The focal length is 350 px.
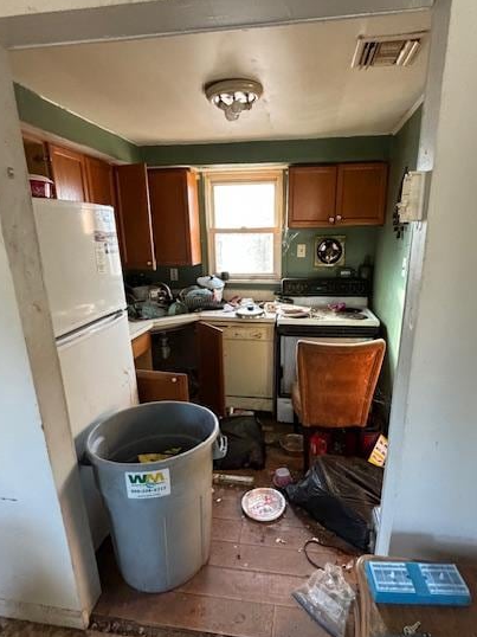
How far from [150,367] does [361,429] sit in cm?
166

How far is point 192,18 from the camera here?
0.86m

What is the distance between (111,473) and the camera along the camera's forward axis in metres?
1.29

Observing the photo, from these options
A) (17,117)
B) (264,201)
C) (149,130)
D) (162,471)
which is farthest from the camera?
(264,201)

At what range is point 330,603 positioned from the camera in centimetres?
135

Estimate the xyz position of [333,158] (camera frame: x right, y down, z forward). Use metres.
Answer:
(0.78, -1.30, 2.93)

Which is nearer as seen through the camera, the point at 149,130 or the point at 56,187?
the point at 56,187

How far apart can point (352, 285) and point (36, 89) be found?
2.60m

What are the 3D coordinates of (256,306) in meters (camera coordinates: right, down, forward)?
(0.17, -0.10, 3.21)

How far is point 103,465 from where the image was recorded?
129 centimetres

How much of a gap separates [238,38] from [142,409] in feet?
5.37

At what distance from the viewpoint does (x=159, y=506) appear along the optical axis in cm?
132

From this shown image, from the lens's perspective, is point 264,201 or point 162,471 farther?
point 264,201

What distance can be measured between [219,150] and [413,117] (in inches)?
59.2

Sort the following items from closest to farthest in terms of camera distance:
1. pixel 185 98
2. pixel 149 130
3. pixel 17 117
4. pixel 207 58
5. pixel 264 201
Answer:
pixel 17 117, pixel 207 58, pixel 185 98, pixel 149 130, pixel 264 201

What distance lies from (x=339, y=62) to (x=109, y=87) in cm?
115

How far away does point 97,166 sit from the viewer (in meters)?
2.71

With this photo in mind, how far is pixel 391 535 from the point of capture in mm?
975

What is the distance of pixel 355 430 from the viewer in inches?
86.8

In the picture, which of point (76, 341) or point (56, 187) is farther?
point (56, 187)

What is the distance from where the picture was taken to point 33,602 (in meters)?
1.35

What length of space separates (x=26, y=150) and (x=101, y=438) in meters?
1.76

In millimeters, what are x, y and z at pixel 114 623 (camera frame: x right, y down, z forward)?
(-490, 1206, 1341)
